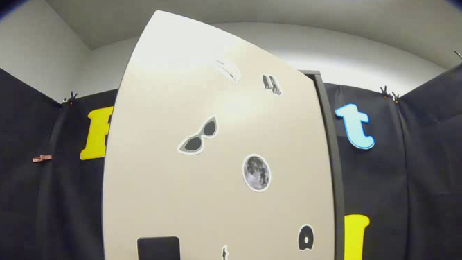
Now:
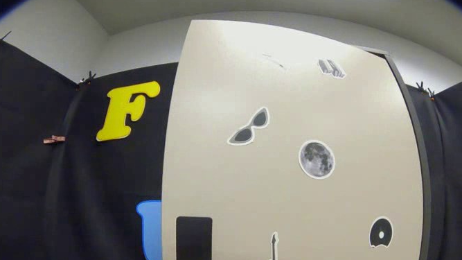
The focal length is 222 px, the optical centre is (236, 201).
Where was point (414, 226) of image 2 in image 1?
[329, 231]
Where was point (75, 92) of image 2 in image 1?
[59, 112]
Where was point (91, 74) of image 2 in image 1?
[72, 94]
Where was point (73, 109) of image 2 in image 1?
[57, 129]
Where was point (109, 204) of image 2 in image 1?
[94, 216]
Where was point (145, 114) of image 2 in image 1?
hidden
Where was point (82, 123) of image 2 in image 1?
[66, 142]
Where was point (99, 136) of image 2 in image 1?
[82, 156]
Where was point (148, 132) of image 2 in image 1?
hidden
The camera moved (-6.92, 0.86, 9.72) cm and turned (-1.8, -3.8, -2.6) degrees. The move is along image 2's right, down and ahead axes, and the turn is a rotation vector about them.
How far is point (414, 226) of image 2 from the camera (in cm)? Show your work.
Same point in image 1: (329, 231)
Lens distortion: too large to triangulate
Depth ≈ 23.2 cm
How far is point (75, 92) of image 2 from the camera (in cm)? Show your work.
Same point in image 1: (59, 112)
Lens distortion: too large to triangulate
Depth ≈ 75.1 cm
